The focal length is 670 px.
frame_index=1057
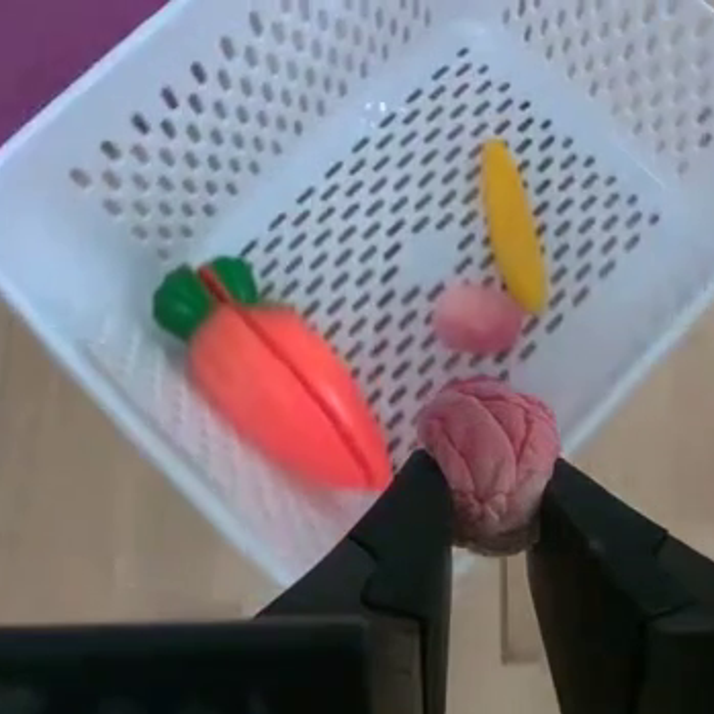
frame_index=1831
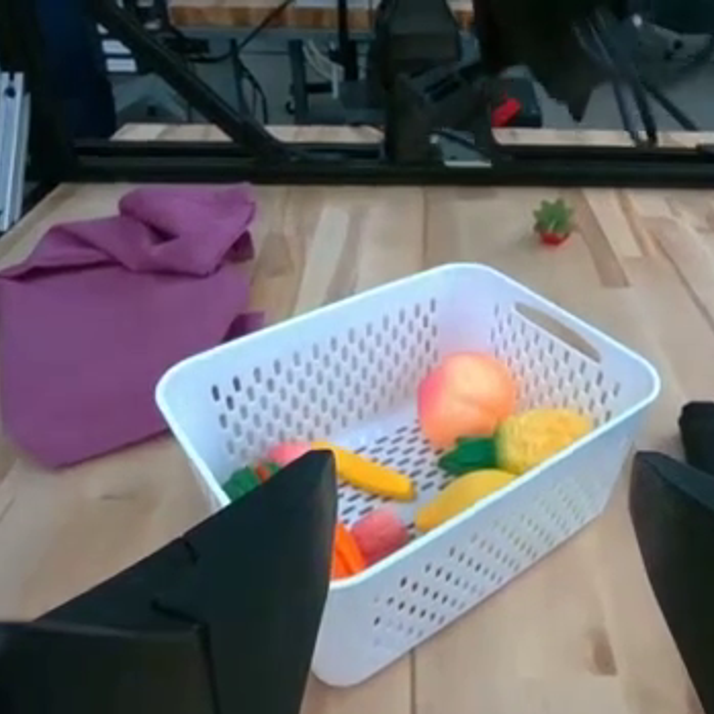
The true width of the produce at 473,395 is fifty-six millimetres.
